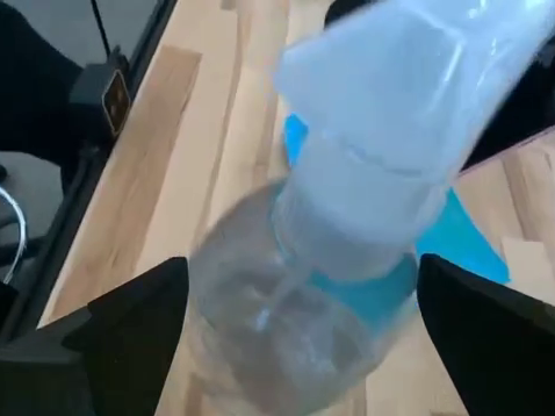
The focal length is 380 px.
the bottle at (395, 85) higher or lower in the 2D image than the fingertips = higher
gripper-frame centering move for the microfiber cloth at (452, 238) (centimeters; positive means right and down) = [14.7, 8.4]
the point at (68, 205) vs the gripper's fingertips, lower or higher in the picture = higher
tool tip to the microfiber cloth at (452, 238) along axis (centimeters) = 20.6
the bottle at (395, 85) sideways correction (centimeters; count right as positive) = 1.5
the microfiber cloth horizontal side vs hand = right
